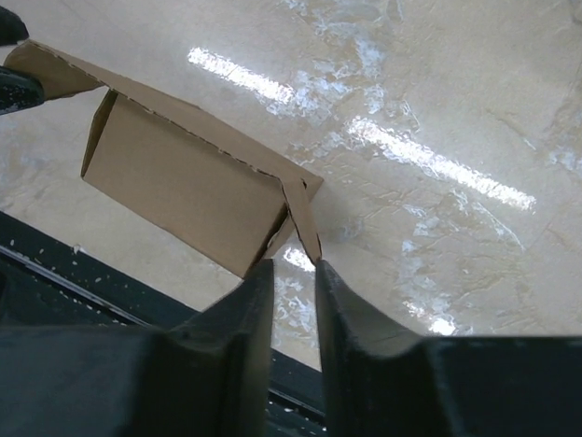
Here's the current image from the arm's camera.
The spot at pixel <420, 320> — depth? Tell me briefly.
Depth: 281 mm.

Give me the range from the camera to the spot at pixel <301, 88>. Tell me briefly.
Depth: 278 mm.

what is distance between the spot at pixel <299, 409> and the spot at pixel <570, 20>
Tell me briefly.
Best guess: 351 mm.

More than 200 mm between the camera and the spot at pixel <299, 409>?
yep

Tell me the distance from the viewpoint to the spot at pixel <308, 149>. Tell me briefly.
282 mm.

